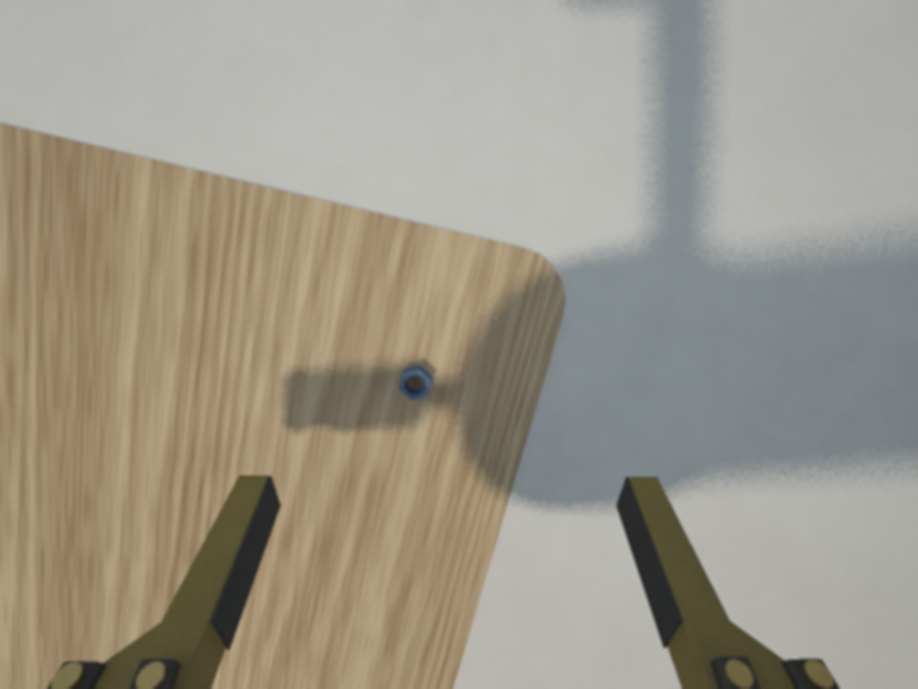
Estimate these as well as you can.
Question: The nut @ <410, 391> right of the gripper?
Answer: No.

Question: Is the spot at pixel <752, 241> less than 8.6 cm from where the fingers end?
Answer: No.

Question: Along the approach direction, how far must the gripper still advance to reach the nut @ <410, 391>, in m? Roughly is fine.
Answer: Looks like 0.03 m.

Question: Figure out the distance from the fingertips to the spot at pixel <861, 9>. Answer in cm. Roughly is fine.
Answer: The spot at pixel <861, 9> is 18 cm away.

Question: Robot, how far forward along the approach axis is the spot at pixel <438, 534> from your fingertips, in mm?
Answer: About 17 mm along the axis.

